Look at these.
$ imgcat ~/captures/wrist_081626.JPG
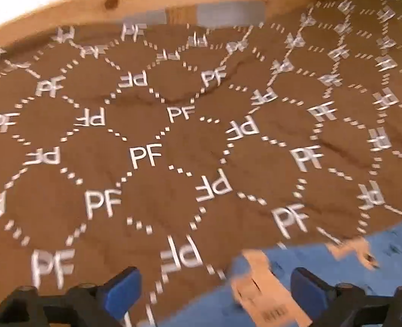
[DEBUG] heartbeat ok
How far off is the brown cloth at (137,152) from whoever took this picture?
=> 10.2 inches
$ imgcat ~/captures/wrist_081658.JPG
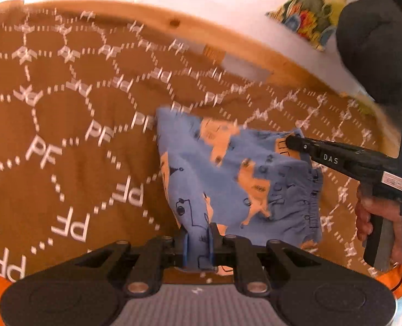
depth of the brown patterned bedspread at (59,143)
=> 6.3 inches
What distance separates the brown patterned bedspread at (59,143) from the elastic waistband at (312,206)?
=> 11.1 inches
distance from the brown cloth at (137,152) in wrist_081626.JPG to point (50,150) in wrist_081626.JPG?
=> 3.2 inches
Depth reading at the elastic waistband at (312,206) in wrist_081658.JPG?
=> 8.3 inches
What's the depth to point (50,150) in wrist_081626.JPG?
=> 8.7 inches
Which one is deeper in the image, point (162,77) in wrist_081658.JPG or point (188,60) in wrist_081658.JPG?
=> point (188,60) in wrist_081658.JPG
